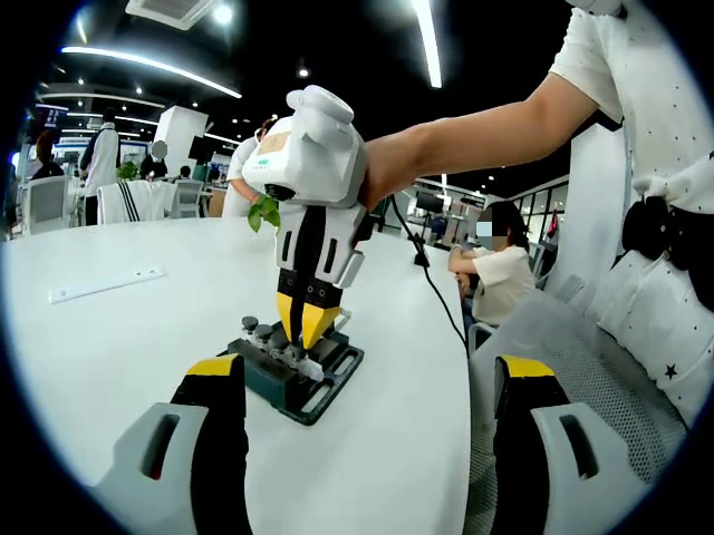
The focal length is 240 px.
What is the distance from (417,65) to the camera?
86.39 inches

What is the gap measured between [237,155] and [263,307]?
1.414 metres

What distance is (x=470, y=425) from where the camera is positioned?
0.670 ft

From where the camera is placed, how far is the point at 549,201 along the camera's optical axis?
3.438 metres

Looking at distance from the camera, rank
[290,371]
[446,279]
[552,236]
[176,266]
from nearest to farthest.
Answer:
[290,371] → [176,266] → [446,279] → [552,236]

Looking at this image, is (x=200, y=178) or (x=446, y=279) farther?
(x=200, y=178)

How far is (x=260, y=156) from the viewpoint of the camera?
0.132m

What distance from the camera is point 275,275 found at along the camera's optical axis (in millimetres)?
531

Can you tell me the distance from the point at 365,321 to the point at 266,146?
0.351m

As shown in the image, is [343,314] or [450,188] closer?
[343,314]

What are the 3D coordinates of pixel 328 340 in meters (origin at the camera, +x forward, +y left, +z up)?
(0.291, 0.048, -0.104)

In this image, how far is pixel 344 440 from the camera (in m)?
0.170

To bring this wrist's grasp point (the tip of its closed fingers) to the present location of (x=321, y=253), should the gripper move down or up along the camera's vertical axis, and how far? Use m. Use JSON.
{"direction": "up", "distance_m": 0.064}

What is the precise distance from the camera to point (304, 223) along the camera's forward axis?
196 mm

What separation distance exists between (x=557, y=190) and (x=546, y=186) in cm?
49.8

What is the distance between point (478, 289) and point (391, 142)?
39.26 inches

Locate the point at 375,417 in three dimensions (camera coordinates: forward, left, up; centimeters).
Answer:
(20.7, -1.0, -16.5)

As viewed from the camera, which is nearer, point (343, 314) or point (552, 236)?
point (343, 314)

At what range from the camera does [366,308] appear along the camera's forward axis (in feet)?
1.573

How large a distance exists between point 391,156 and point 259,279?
1.376 feet

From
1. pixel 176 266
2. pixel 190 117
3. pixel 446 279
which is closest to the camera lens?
pixel 176 266

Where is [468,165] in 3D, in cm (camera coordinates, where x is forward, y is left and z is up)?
(19.9, -9.8, 9.1)

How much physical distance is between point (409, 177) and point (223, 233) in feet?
2.787

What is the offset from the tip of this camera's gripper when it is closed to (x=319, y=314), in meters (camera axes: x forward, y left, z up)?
(0.067, 0.040, 0.015)

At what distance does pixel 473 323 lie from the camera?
1.001 m

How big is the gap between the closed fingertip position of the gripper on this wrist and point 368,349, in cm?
23.3

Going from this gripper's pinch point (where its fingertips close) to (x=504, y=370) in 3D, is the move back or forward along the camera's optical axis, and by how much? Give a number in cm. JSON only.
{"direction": "back", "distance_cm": 3.2}
